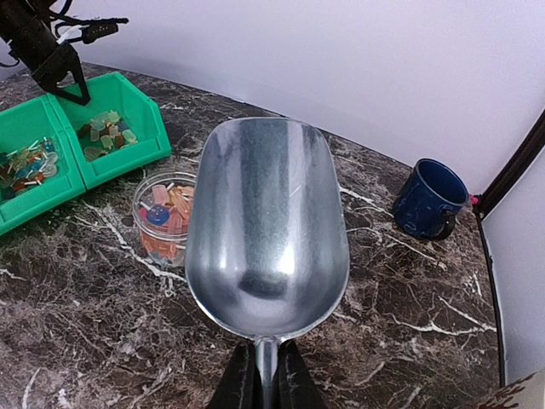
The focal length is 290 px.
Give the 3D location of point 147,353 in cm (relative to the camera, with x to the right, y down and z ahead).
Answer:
(-10.3, 13.0, 22.0)

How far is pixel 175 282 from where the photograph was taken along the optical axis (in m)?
0.274

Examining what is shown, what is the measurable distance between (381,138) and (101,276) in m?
0.517

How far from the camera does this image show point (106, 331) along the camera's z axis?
22.2 centimetres

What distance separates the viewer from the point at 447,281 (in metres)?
0.337

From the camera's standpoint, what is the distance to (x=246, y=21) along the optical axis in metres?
0.458

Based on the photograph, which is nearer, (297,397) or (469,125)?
(297,397)

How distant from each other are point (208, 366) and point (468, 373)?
29.8 centimetres

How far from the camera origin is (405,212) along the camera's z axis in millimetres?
374

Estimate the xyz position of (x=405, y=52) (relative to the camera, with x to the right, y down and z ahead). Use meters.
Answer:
(0.238, -0.257, 0.407)

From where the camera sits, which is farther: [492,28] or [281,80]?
[281,80]

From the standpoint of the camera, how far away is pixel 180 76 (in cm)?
57.4

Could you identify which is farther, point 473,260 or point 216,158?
point 473,260

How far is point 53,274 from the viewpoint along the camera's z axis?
24.2 centimetres

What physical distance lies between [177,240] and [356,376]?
21.3 cm

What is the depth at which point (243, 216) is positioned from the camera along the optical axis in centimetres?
10.2

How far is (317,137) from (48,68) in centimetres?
36.9
